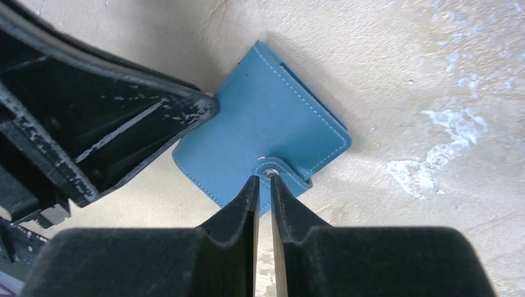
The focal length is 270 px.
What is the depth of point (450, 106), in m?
0.141
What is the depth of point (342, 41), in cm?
14.3
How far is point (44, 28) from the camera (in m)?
0.116
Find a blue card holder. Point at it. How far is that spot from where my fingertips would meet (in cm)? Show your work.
Where the fingertips would meet: at (264, 180), depth ≈ 15.0 cm
Blue card holder: at (274, 130), depth ≈ 16.1 cm
Forward = object depth − fingertip depth = 16.1 − 15.0 = 1.1 cm
Right of the fingertips ≈ 0.6 cm
Down from the fingertips ≈ -2.9 cm
Distance = √(forward² + right² + down²) = √(1.1² + 0.6² + (-2.9)²) = 3.2 cm
